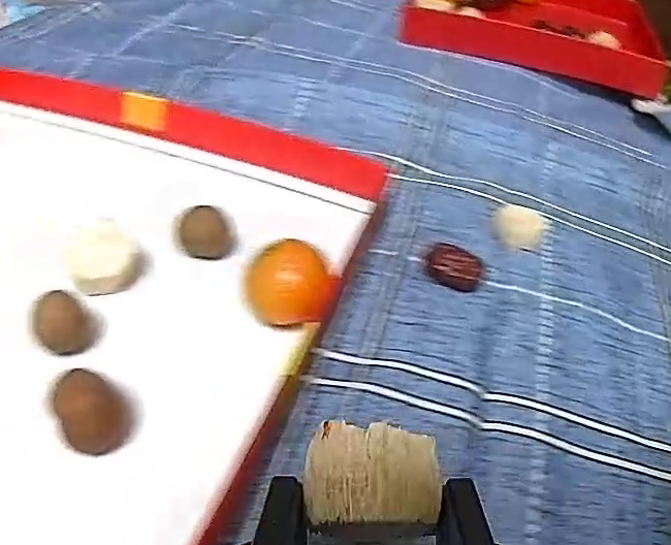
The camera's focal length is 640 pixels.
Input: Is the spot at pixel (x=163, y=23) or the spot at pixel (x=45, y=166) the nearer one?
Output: the spot at pixel (x=45, y=166)
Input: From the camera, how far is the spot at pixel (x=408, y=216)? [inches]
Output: 12.4 in
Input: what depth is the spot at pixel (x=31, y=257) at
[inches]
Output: 9.7 in
